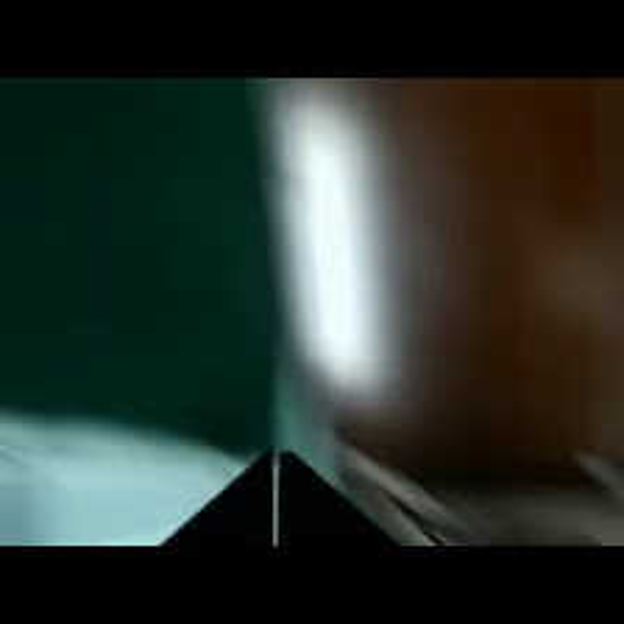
Q1. What's the length of the vector from the spot at pixel 466,279 to the spot at pixel 591,344?
a: 3.5 cm b: 1.6 cm c: 7.6 cm
A1. c

Q2. Report the depth value at the spot at pixel 502,160.
a: 10.6 cm b: 34.0 cm c: 5.9 cm d: 19.0 cm
A2. b

Q3. what is distance between the spot at pixel 369,232 and the spot at pixel 502,160
a: 4.9 cm b: 1.9 cm c: 8.0 cm d: 3.0 cm
A3. c

Q4. how far apart the spot at pixel 569,388 and the spot at pixel 410,201
a: 28.8 cm b: 13.5 cm
A4. b

Q5. camera to the spot at pixel 541,266 distance pls
a: 34.6 cm b: 24.1 cm
A5. a

Q6. Does the spot at pixel 591,344 sit beyond the 57 cm mark from the camera?
a: No b: Yes
A6. a

